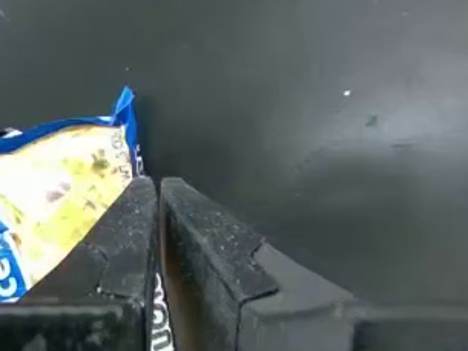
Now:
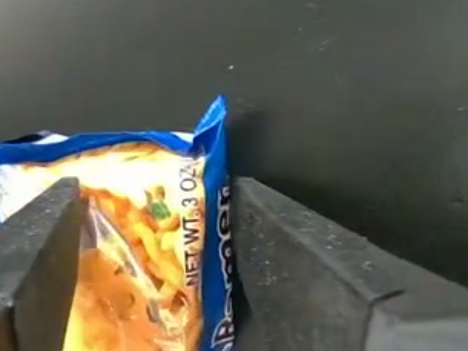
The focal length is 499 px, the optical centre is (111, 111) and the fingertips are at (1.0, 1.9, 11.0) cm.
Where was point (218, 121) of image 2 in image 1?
[128, 103]
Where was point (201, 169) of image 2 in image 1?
[124, 133]
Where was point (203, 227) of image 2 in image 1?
[131, 169]
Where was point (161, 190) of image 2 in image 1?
[102, 151]
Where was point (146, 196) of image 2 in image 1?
[92, 157]
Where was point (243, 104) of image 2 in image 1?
[138, 92]
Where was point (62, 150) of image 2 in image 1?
[23, 140]
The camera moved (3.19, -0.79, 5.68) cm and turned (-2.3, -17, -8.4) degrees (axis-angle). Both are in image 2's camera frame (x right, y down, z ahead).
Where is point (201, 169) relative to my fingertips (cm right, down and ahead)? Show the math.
In image 1: (124, 133)
Lens distortion: small
Corrected for the turn = (124, 133) rotated by (2.3, 17, 8.4) degrees = (275, 127)
Parallax in x = 275 - 201 = 74 px
Pixels from centre = 275 - 111 = 164 px
Depth = (focal length × move right - pixels from centre × move ahead) / parallax = (499 × 3.19 - 164 × 5.68) / 74 = (1591.81 - 931.52) / 74 = 660.29 / 74 = 8.9 cm
Right of the camera = (x - centre x) × depth / focal length = (201 - 111) × 8.9 / 499 = 1.6 cm
Down from the camera = (y - centre y) × depth / focal length = (169 - 111) × 8.9 / 499 = 1.0 cm
From the fingertips = (right, down, depth) - fingertips = (1.6, 1.0, 8.9) - (1.0, 1.9, 11.0) = (0.6, -0.9, -2.1) cm
Between the fingers? maybe
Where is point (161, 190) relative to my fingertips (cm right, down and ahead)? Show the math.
In image 1: (102, 151)
Lens distortion: small
Corrected for the turn = (102, 151) rotated by (2.3, 17, 8.4) degrees = (248, 141)
Parallax in x = 248 - 161 = 87 px
Pixels from centre = 248 - 111 = 137 px
Depth = (focal length × move right - pixels from centre × move ahead) / parallax = (499 × 3.19 - 137 × 5.68) / 87 = (1591.81 - 778.16) / 87 = 813.65 / 87 = 9.4 cm
Right of the camera = (x - centre x) × depth / focal length = (161 - 111) × 9.4 / 499 = 0.9 cm
Down from the camera = (y - centre y) × depth / focal length = (190 - 111) × 9.4 / 499 = 1.5 cm
From the fingertips = (right, down, depth) - fingertips = (0.9, 1.5, 9.4) - (1.0, 1.9, 11.0) = (-0.1, -0.4, -1.6) cm
Between the fingers? yes
